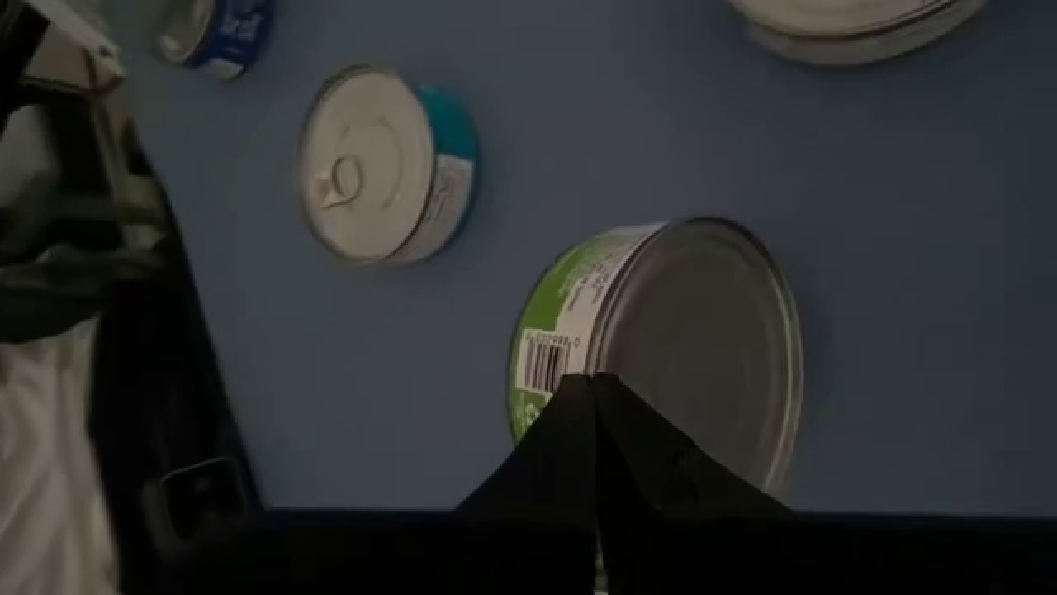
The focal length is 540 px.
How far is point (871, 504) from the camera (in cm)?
16.7
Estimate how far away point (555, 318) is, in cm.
11.9
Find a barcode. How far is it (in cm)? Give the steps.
Position in the image: (545, 346)
Edges: (541, 390), (547, 334)
Apparent size = sqrt((547 - 541)**2 + (390 - 334)**2) = 56 px
Real size ~ 1.2 cm
Depth = focal length * real size / apparent size = 540 * 1.2 / 56 = 11.6 cm
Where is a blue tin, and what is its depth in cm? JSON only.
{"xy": [215, 32], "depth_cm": 28.4}
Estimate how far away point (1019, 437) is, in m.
0.148
